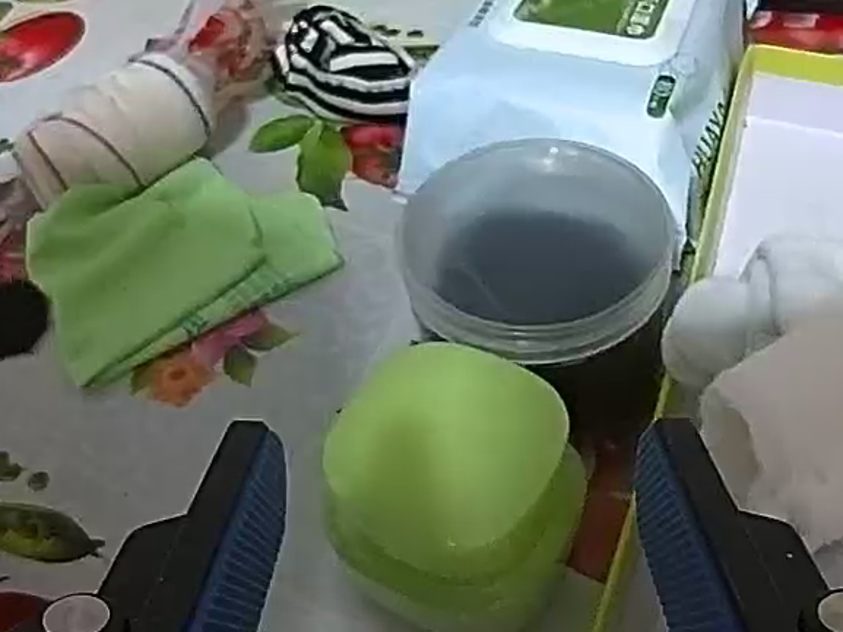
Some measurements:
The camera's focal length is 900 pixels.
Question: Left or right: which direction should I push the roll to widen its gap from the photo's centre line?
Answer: left

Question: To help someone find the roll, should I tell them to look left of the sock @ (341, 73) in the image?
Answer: yes

